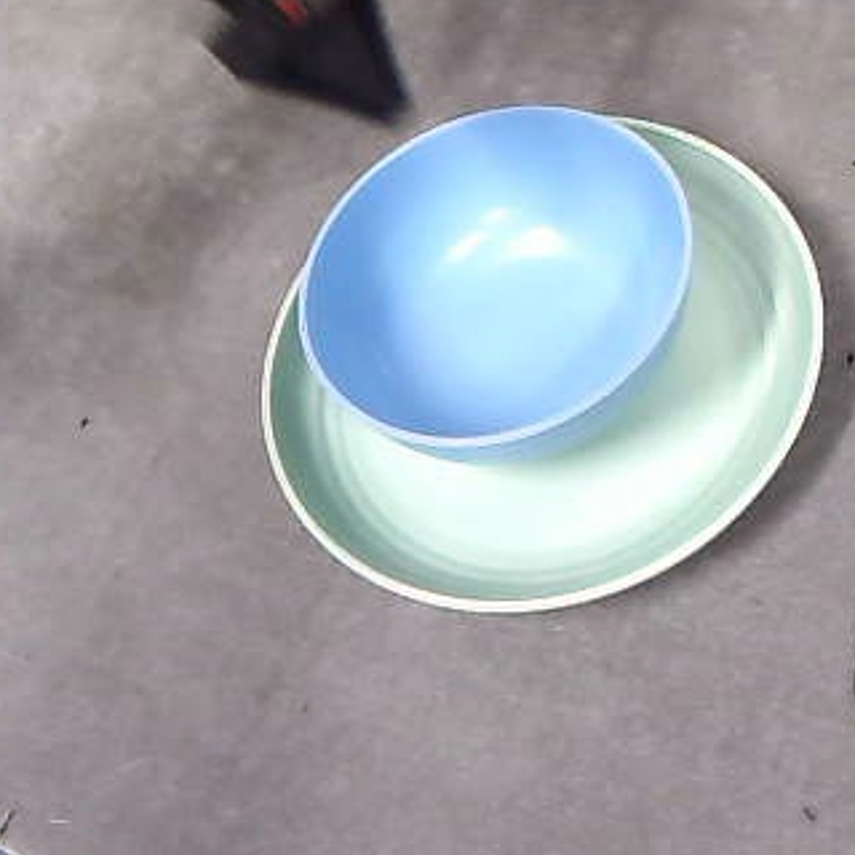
Q1. Measure how far the glossy mint-green plate @ [567, 527] is from the gripper's fingertips.
Options: 28.7 cm | 7.4 cm | 14.6 cm | 56.7 cm
A1. 28.7 cm

Q2. The gripper tips — how far from the blue bowl @ [495, 279]?
Options: 318.1 cm | 73.3 cm | 152.7 cm | 35.2 cm
A2. 35.2 cm

